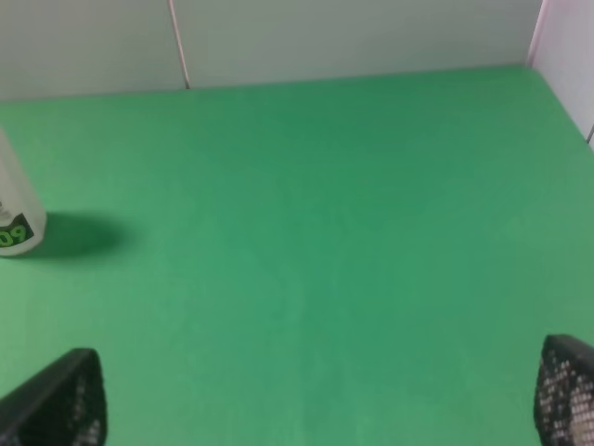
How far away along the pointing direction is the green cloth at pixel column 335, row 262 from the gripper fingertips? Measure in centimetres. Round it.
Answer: Roughly 33 cm ahead of the tips.
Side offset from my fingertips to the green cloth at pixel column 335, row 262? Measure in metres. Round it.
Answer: Estimate: 0.03 m to the right.
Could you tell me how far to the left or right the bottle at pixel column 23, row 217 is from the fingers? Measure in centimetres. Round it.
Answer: It's 23 cm to the left.
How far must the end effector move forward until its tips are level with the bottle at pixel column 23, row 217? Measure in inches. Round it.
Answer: 13 in from the fingertips.
